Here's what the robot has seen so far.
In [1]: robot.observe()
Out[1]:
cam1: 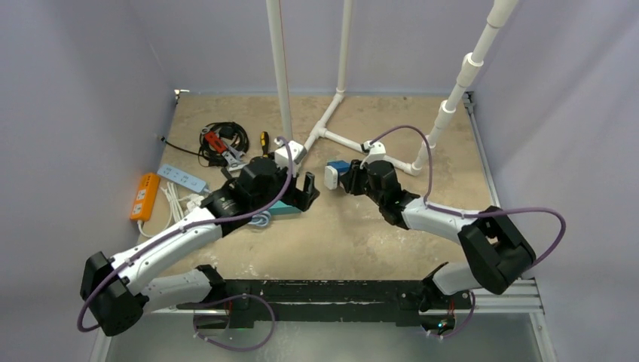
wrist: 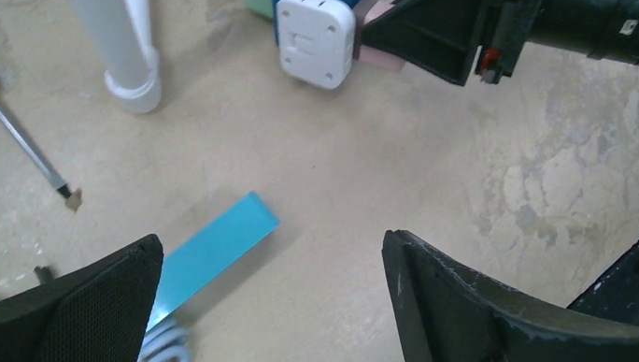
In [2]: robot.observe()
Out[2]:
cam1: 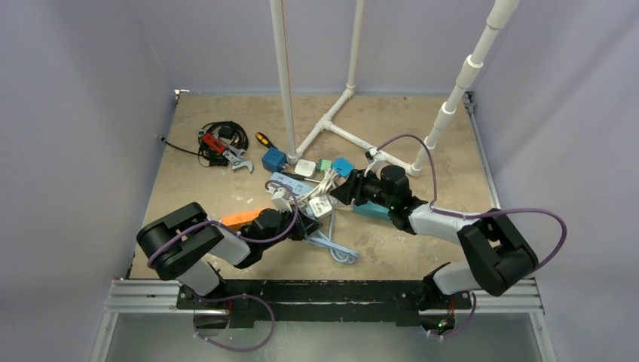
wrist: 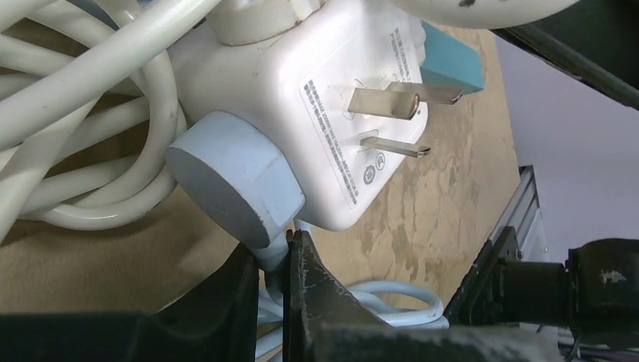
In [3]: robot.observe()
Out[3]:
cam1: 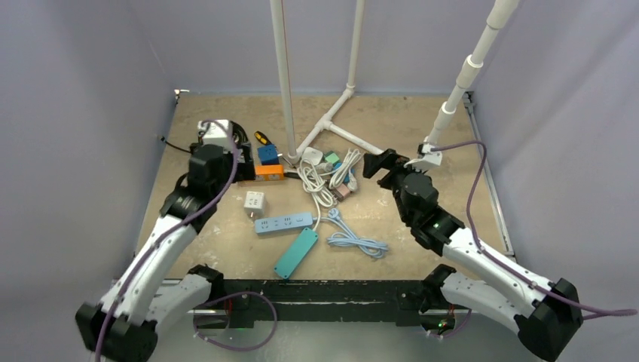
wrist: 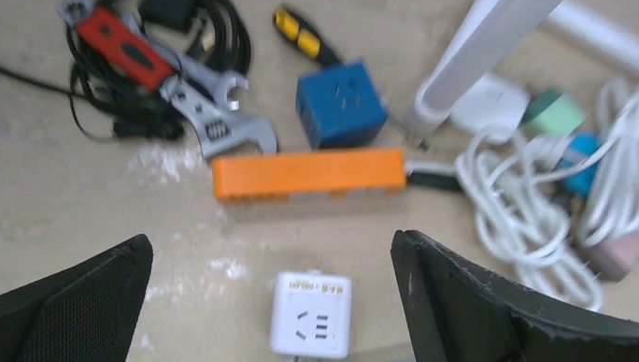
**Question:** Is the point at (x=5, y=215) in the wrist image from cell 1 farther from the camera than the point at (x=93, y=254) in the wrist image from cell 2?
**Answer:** Yes.

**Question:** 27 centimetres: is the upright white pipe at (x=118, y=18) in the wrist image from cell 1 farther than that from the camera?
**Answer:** No.

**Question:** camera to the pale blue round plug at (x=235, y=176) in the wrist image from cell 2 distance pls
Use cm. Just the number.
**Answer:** 9.1

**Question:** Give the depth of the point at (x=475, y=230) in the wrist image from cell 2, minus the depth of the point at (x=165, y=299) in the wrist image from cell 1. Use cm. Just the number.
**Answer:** 18.3

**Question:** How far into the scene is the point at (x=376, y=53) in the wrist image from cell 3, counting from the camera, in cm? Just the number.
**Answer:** 41.2

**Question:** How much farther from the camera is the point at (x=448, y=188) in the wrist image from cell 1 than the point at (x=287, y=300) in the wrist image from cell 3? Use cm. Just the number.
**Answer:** 8.1

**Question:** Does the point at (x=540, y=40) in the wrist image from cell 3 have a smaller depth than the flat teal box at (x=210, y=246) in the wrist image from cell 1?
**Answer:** No.

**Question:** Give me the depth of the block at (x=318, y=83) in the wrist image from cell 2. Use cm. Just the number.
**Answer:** 9.1

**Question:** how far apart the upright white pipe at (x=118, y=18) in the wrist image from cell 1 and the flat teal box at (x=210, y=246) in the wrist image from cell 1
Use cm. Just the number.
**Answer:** 14.5

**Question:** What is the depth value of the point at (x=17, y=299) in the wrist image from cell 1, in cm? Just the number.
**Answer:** 8.3

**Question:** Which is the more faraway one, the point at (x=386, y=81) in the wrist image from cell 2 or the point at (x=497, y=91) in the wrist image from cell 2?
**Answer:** point at (x=497, y=91) in the wrist image from cell 2

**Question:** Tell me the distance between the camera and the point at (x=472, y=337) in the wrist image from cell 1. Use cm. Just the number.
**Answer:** 8.0

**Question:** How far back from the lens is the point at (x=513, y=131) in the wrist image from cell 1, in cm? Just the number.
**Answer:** 39.8

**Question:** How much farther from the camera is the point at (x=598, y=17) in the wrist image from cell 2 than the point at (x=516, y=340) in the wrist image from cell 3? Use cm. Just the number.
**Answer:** 4.7

